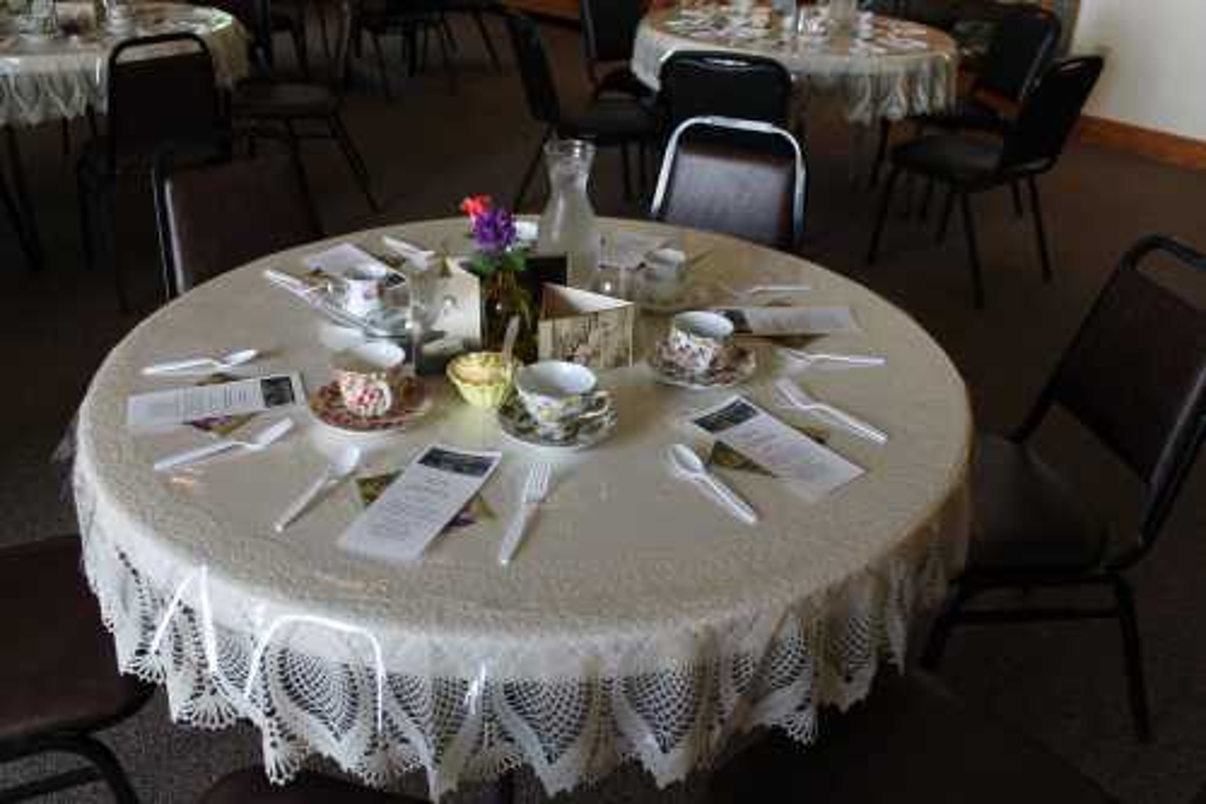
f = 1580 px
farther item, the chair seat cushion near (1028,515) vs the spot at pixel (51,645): The chair seat cushion near (1028,515).
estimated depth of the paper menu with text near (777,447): 1.92 meters.
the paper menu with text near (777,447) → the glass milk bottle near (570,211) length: 0.50 meters.
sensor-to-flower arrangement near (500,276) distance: 2.06 meters.
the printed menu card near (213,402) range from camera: 1.96 meters.
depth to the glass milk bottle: 2.20 meters.
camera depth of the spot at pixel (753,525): 1.78 meters.
